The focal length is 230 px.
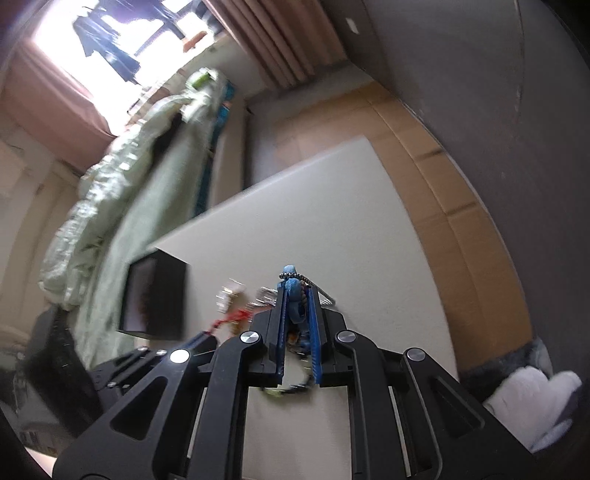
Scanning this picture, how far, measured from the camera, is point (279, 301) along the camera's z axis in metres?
0.103

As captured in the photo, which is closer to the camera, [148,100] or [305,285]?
[305,285]

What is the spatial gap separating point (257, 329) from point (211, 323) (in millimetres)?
188

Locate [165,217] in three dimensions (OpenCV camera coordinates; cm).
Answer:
(-31.0, -4.7, 47.7)

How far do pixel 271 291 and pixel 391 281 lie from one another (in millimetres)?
116

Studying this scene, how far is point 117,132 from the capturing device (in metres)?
1.315

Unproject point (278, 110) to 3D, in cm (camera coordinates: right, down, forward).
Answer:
(-11.1, -82.1, 130.5)

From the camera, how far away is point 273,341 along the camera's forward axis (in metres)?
0.078

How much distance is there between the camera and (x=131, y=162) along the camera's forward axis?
2.065 ft

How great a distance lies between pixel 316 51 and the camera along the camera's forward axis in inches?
44.48

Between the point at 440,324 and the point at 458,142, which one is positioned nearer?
the point at 440,324

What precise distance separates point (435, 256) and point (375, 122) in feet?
2.154

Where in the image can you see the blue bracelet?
[292, 291]

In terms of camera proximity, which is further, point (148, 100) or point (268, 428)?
point (148, 100)

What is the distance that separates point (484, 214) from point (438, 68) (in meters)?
0.449

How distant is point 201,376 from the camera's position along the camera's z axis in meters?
0.062

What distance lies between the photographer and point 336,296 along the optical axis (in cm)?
18.8

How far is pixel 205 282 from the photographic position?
274mm
